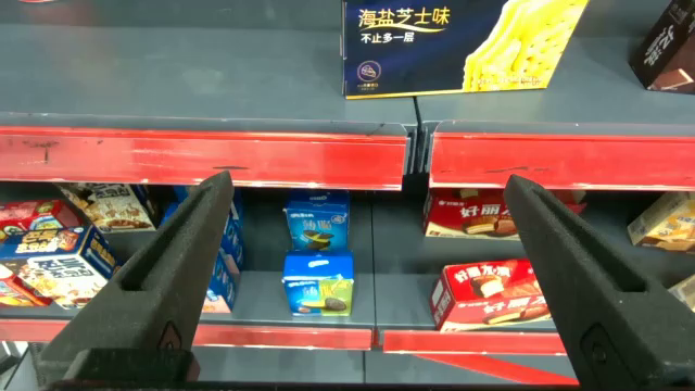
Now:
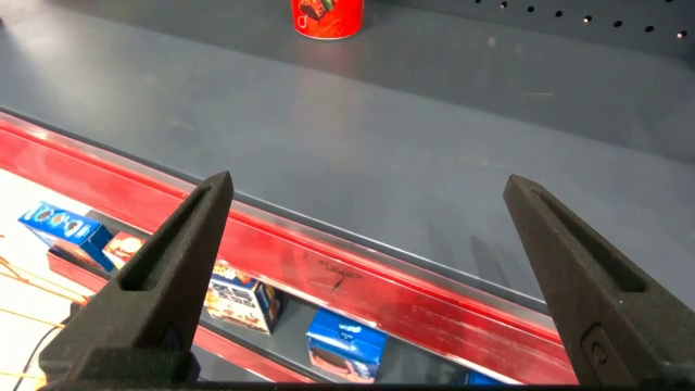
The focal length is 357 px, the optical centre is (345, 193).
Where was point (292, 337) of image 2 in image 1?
hidden
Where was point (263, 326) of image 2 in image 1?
hidden
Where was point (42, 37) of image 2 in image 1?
out of view
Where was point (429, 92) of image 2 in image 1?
[143, 31]
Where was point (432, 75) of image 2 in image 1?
[148, 20]
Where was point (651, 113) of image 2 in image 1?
[293, 15]
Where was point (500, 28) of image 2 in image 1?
out of view
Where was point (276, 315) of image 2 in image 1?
hidden
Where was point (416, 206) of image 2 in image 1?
[118, 91]
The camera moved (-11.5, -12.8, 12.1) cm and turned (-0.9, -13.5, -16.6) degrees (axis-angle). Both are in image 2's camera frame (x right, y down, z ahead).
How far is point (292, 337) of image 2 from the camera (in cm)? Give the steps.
Same point in image 1: hidden, so can't triangulate
Estimated depth ≈ 49.0 cm
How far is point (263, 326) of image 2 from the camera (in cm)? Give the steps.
Same point in image 1: hidden, so can't triangulate
Estimated depth ≈ 47.9 cm
